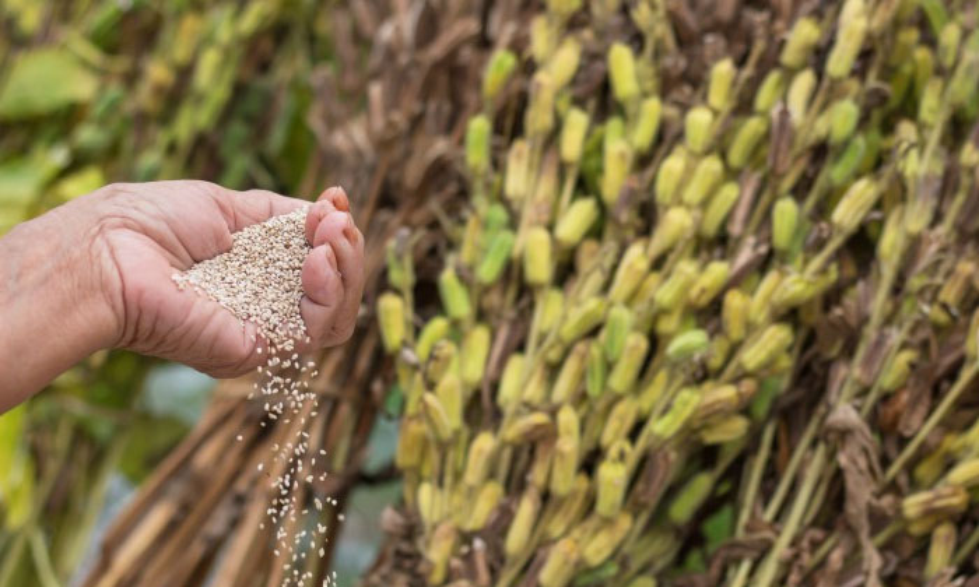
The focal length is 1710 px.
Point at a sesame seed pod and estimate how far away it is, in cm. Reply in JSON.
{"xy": [611, 481], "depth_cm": 59.6}
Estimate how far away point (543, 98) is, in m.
0.662
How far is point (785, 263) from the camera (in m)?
0.632
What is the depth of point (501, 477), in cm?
62.5
